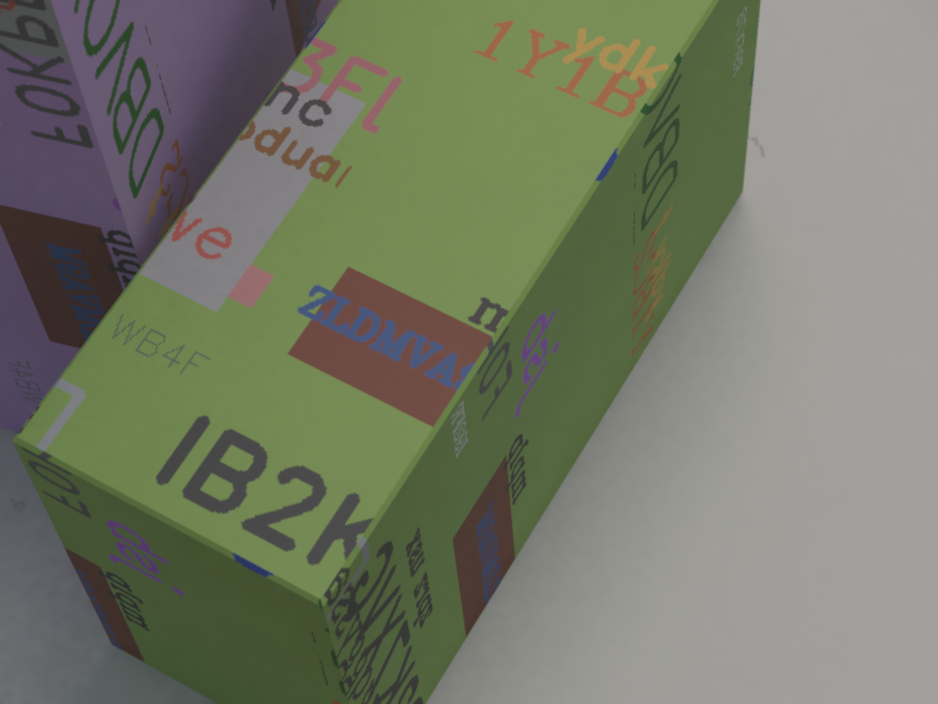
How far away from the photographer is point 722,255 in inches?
20.00

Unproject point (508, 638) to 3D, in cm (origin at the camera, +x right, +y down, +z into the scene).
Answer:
(0.8, 5.7, 46.8)

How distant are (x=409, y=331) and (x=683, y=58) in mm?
74

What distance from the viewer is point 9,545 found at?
48.3 cm

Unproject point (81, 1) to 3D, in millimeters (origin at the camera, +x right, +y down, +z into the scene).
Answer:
(-59, -53, 358)

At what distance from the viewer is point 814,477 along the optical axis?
0.481 metres

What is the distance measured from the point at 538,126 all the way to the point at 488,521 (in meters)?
0.077

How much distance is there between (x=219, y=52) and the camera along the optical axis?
42.9cm

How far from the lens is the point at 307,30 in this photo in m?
0.482

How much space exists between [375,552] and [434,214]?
0.201 ft

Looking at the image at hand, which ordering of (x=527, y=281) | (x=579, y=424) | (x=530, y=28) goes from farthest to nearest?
(x=579, y=424) > (x=530, y=28) > (x=527, y=281)

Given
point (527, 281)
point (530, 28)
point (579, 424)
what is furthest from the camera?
point (579, 424)

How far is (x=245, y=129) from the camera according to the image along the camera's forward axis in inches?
16.47

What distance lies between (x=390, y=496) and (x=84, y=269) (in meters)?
0.077

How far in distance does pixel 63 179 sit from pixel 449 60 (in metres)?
0.075

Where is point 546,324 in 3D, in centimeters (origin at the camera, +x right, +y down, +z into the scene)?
(1.4, -0.5, 41.9)

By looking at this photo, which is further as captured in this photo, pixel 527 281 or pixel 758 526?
pixel 758 526

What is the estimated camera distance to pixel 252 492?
38.4 centimetres

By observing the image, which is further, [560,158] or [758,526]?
[758,526]

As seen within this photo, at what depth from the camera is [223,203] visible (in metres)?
0.411

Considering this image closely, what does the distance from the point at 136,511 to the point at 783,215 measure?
18.5cm

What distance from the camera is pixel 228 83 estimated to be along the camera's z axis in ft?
1.438

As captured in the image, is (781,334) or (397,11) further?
(781,334)
